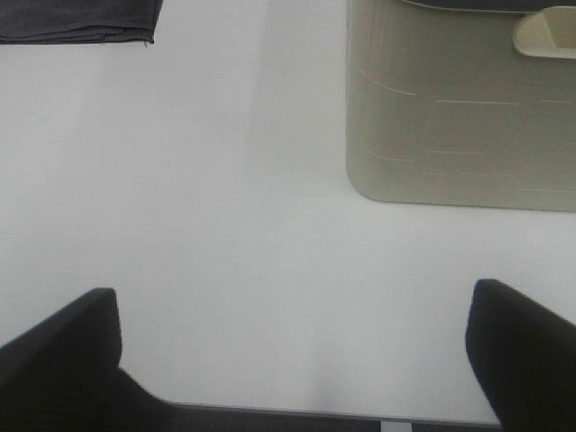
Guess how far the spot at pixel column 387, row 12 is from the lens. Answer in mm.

231 mm.

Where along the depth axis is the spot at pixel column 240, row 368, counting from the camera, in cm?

32.4 cm.

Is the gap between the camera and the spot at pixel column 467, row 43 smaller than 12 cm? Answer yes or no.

No.

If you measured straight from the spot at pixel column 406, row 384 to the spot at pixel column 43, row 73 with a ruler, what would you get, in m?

0.447 m.

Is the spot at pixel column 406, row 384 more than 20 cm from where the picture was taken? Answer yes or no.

Yes.

